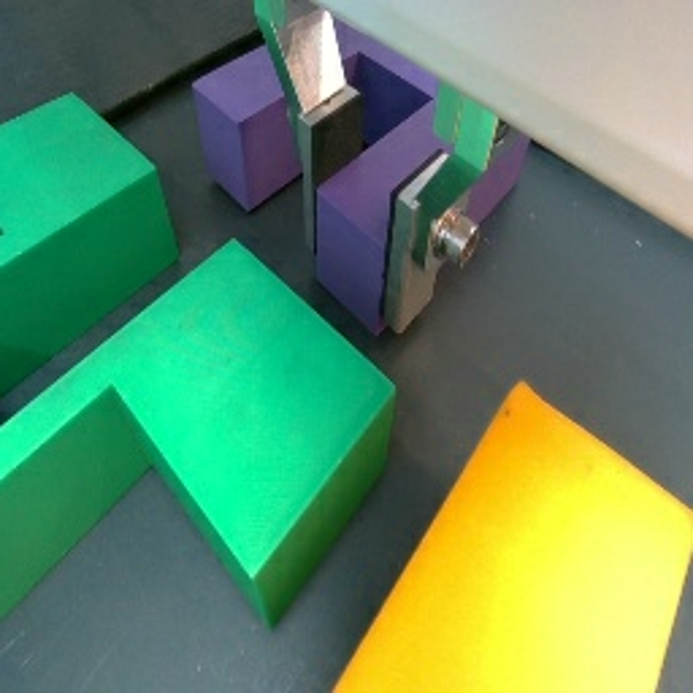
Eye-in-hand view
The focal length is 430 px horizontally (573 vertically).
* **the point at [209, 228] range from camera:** 17cm
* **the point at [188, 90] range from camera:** 23cm
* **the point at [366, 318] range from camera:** 15cm
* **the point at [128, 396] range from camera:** 10cm
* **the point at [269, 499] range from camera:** 9cm
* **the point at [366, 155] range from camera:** 16cm
